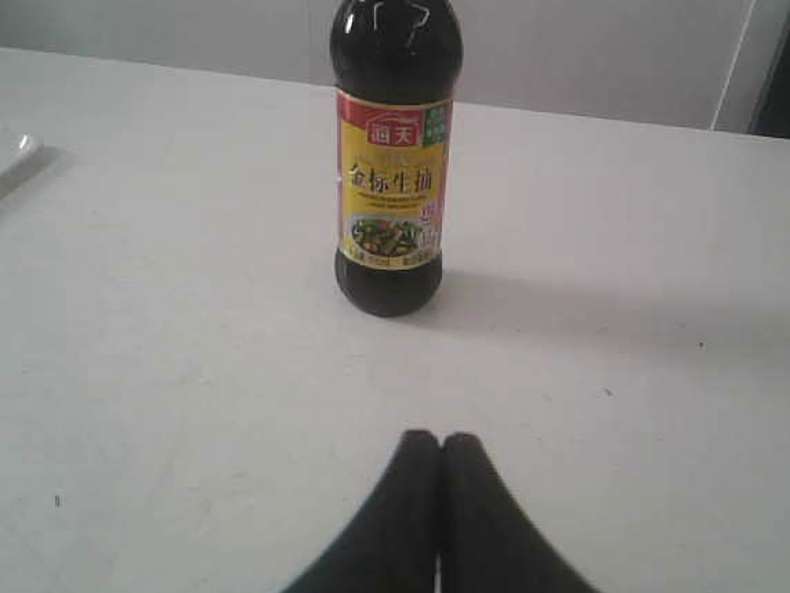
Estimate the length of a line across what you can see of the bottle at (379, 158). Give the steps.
Actual span ≈ 5.5 cm
Edges: (339, 158), (446, 158)
Apparent span = 446 − 339 = 107 px
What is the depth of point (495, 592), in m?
0.071
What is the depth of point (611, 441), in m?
0.339
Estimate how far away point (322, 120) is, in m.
0.638
